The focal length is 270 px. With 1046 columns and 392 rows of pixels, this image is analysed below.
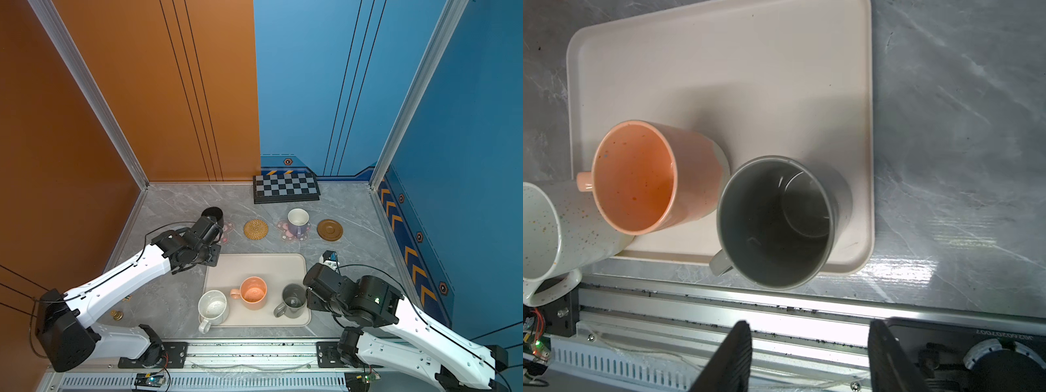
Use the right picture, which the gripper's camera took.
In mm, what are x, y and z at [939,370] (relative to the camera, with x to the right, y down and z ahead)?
(146, 151, 253)

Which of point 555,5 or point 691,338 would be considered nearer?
point 691,338

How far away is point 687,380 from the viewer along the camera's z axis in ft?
1.18

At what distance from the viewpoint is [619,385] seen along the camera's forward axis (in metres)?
0.40

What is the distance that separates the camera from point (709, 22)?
0.31 m

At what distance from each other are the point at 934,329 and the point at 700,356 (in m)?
0.27

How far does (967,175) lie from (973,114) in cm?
5.1

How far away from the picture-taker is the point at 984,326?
234 millimetres

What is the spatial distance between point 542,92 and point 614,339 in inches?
13.15

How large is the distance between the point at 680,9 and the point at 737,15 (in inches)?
2.58

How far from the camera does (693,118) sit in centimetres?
32.4

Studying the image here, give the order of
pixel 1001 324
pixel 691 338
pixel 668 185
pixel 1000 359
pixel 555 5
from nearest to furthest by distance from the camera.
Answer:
1. pixel 1000 359
2. pixel 1001 324
3. pixel 668 185
4. pixel 691 338
5. pixel 555 5

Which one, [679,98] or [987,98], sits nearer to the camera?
[987,98]

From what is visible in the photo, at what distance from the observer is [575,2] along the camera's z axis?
1.227 feet

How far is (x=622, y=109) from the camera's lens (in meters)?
0.36

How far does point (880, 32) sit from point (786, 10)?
99 mm

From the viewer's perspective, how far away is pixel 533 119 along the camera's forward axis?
0.42 metres

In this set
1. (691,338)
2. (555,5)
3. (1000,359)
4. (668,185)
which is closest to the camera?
(1000,359)

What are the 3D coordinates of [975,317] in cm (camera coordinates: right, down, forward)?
(17.4, 10.3, 24.0)

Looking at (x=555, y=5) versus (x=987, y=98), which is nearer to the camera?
(x=987, y=98)

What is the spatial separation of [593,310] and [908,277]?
420 millimetres

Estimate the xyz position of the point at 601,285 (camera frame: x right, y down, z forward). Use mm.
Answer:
(-245, 113, 405)

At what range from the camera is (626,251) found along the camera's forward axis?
37.1 cm
